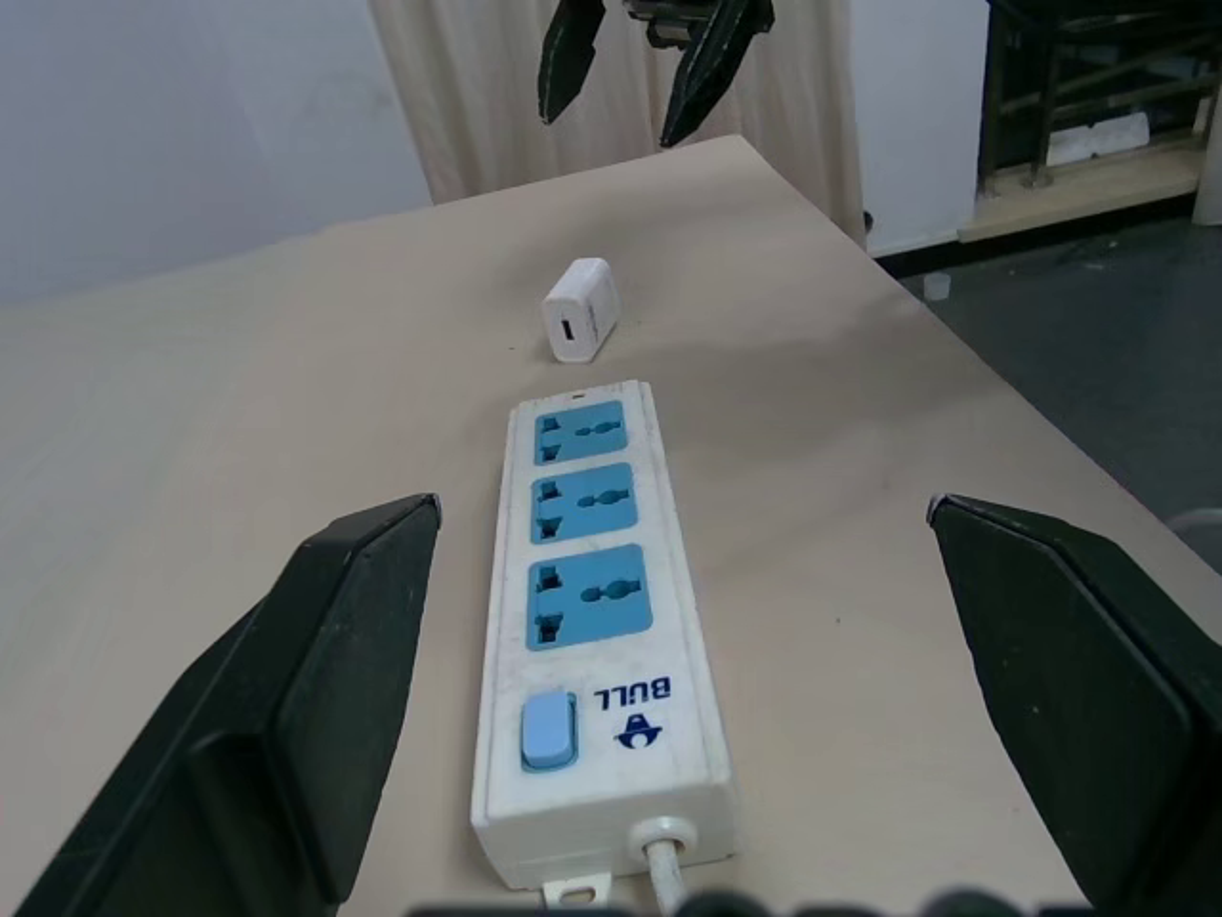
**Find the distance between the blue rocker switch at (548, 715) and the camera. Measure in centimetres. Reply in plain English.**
The blue rocker switch at (548, 715) lies at roughly 16.2 centimetres from the camera.

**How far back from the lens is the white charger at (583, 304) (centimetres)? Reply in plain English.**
From where the picture was taken, the white charger at (583, 304) is about 35.2 centimetres away.

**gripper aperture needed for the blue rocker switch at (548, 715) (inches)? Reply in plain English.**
The width across the blue rocker switch at (548, 715) works out to 0.5 inches.

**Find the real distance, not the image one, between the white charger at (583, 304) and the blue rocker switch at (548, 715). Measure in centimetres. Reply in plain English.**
As the crow flies, the white charger at (583, 304) to the blue rocker switch at (548, 715) is 22.8 centimetres.

